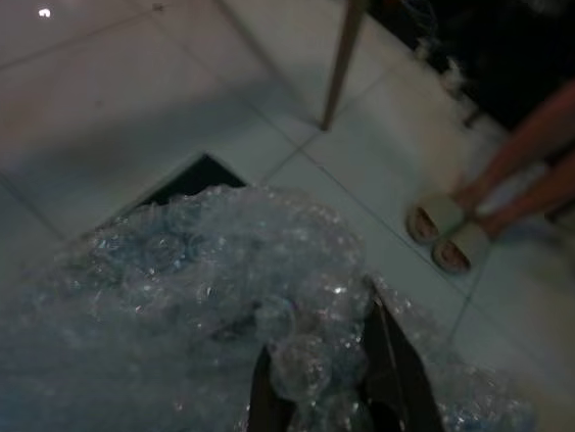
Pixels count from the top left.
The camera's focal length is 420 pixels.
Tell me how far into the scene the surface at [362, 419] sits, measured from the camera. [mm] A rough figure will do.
75

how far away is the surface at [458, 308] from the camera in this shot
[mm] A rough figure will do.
1022

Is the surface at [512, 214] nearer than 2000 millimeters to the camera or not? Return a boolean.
True

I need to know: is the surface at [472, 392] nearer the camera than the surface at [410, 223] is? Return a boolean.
True

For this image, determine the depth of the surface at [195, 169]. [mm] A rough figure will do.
934

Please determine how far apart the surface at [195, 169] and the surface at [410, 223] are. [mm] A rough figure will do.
554

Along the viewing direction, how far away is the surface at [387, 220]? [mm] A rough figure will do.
1073

